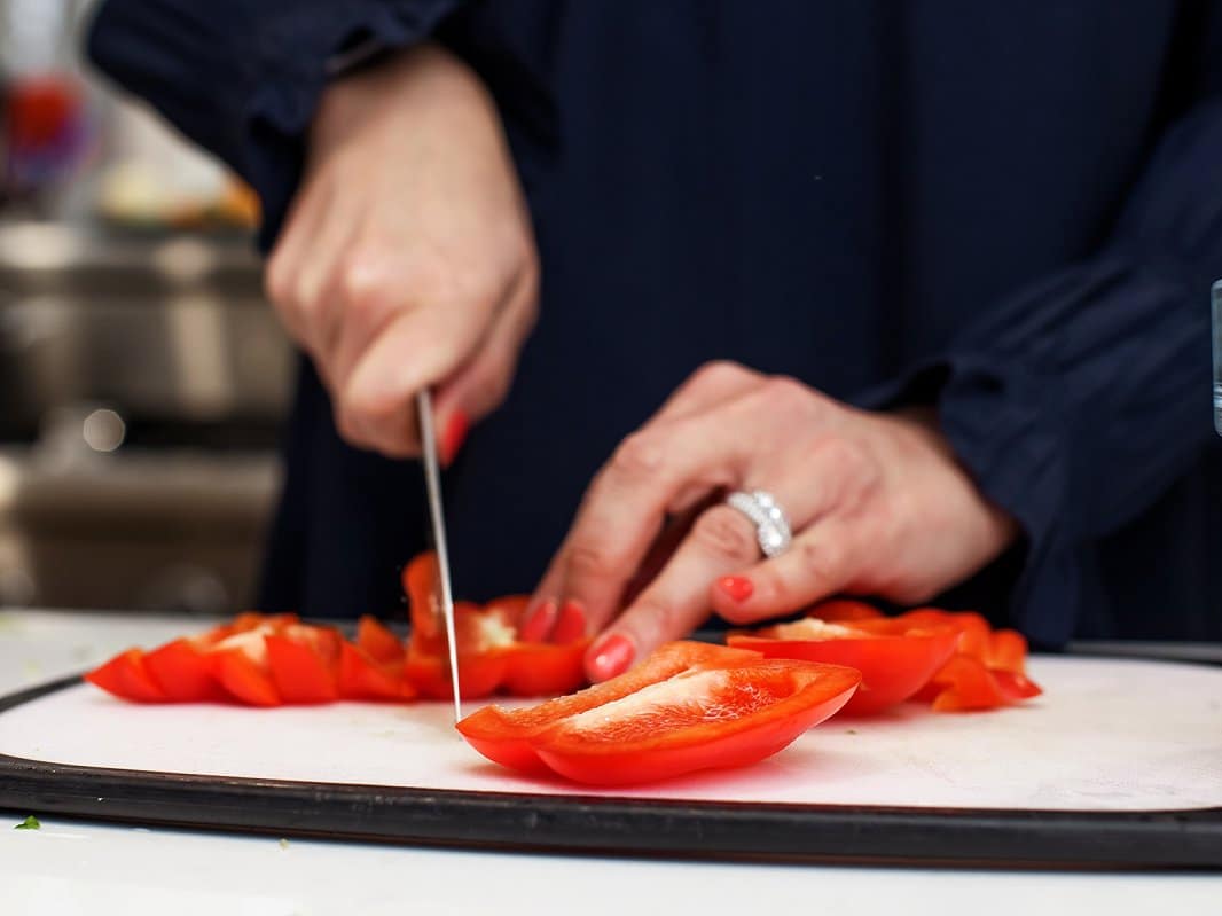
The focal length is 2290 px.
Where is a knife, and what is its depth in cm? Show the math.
Pixel: (438, 535)
Edge pixels: (424, 390), (456, 720)
Apparent span = sqrt((456 - 424)^2 + (720 - 390)^2) = 332 px
True span ≈ 9.8 cm
Distance from the camera = focal length * true span / apparent span = 2290 * 9.8 / 332 = 67.6 cm
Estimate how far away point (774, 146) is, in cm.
83.3
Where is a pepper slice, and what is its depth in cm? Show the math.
Pixel: (667, 720)
Edge pixels: (475, 748), (858, 683)
Apparent span = sqrt((858 - 475)^2 + (748 - 683)^2) = 388 px
True span ≈ 9.1 cm
Distance from the camera = focal length * true span / apparent span = 2290 * 9.1 / 388 = 53.7 cm
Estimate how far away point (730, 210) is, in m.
0.839
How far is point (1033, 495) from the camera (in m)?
0.704
